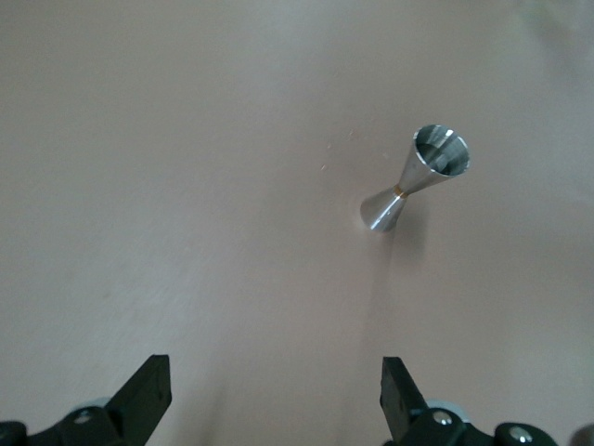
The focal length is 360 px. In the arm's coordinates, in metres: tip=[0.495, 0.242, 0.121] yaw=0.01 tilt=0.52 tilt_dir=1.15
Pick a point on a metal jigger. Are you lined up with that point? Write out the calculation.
Metal jigger: pixel (438, 158)
Spot straight below the gripper: (250, 366)
Offset right in the image ≈ 0.141 m
Offset up in the image ≈ 0.157 m
Image right, in the arm's axes = (cos(yaw), sin(yaw)) = (cos(0.01), sin(0.01)) = (1.000, 0.010)
Image up, in the arm's axes = (-sin(yaw), cos(yaw)) = (-0.010, 1.000)
Move = offset right * image right + offset up * image up = 0.141 * (1.000, 0.010) + 0.157 * (-0.010, 1.000) = (0.139, 0.158) m
New position = tip + move = (0.495, 0.242) + (0.139, 0.158) = (0.634, 0.400) m
Length of the move = sqrt(0.139^2 + 0.158^2) = 0.210 m
Lined up (within 0.02 m)? 0.210 >= 0.02, so no
